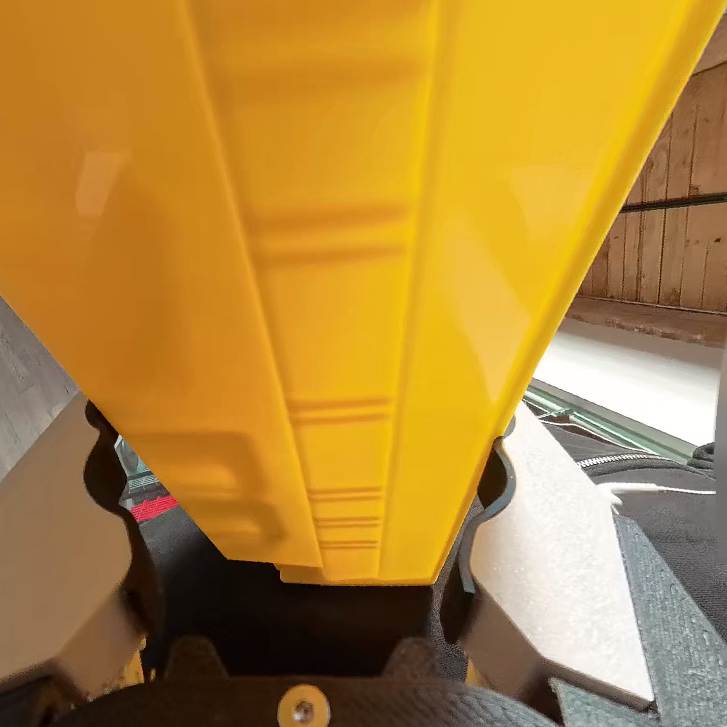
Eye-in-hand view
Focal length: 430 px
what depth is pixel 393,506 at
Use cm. Looks like 12.4 cm.
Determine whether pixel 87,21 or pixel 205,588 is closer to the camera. The nearer one is pixel 87,21.
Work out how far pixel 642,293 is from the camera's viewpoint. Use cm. 300.1 cm.
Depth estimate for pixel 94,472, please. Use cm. About 8.3 cm.
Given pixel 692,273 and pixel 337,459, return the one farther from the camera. Pixel 692,273, it's more distant.
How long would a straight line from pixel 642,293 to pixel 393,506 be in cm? Roughly 335.6 cm in a straight line.
